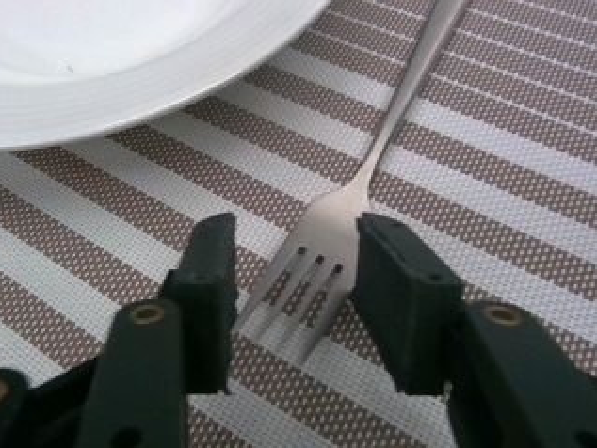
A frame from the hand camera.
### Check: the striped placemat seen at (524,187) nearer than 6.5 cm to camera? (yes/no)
No

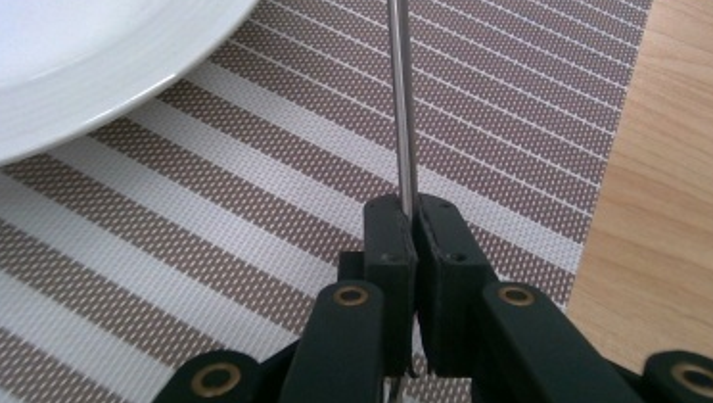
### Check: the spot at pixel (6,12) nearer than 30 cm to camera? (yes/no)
Yes

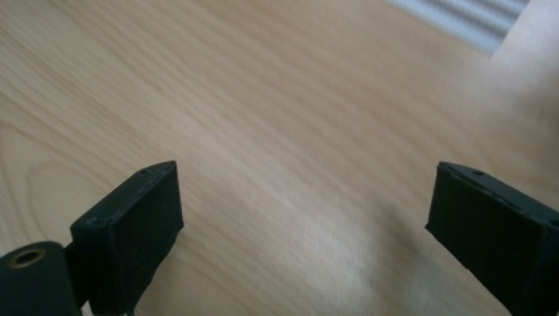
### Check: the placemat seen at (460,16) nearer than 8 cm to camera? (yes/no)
No

